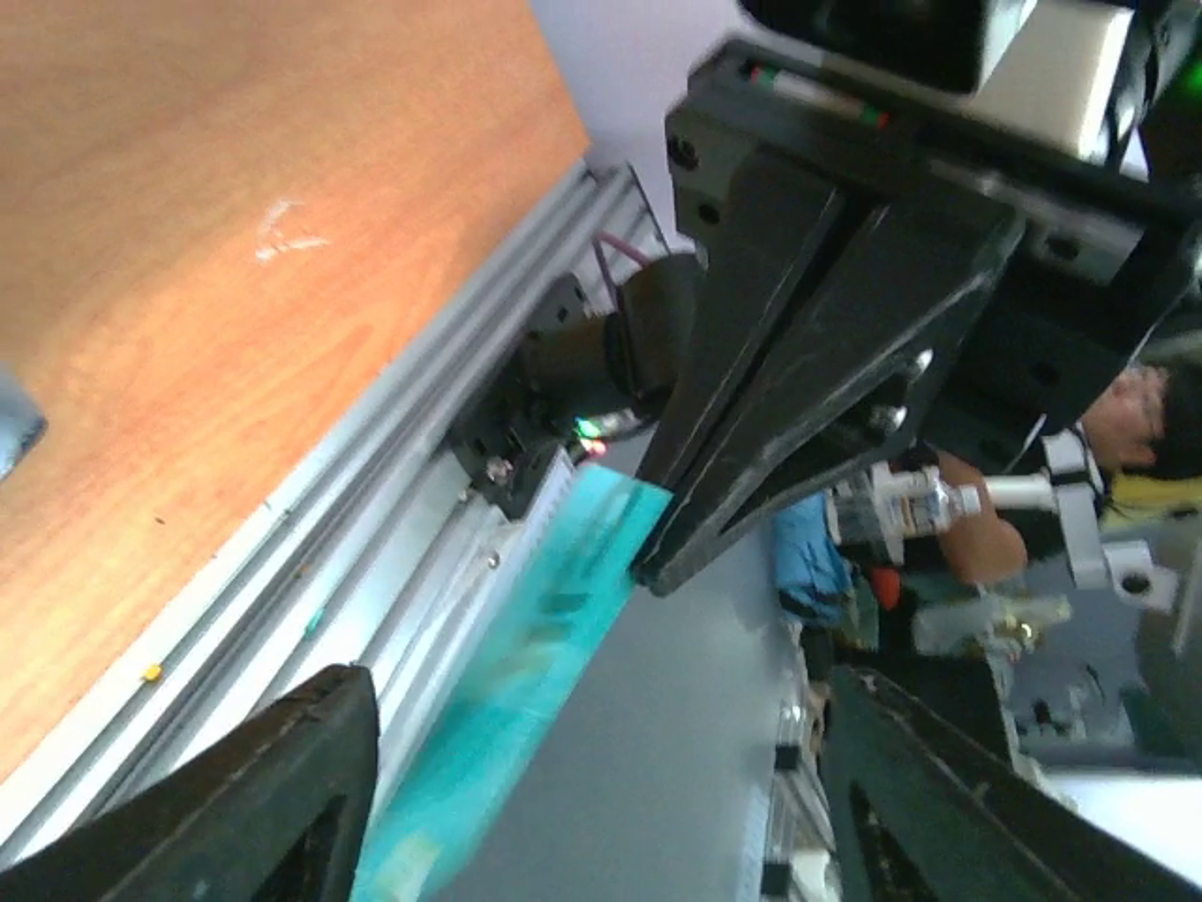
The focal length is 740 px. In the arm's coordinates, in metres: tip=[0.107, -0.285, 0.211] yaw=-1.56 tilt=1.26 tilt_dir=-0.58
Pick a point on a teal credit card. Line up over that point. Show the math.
Teal credit card: at (570, 596)
Going straight down, the gripper lands: left of the picture
Gap right in the picture ≈ 0.018 m
Gap up in the picture ≈ 0.021 m
Picture right, in the arm's axes = (cos(yaw), sin(yaw)) = (cos(-1.56), sin(-1.56)) = (0.011, -1.000)
Picture up, in the arm's axes = (-sin(yaw), cos(yaw)) = (1.000, 0.011)
Move = gap right × picture right + gap up × picture up = 0.018 × (0.011, -1.000) + 0.021 × (1.000, 0.011) = (0.021, -0.018) m
Target = tip + move = (0.107, -0.285) + (0.021, -0.018) = (0.128, -0.303) m
Length of the move = √(0.021² + (-0.018)²) = 0.028 m
Lined up to begin with (within 0.02 m)? 0.028 ≥ 0.02, so no
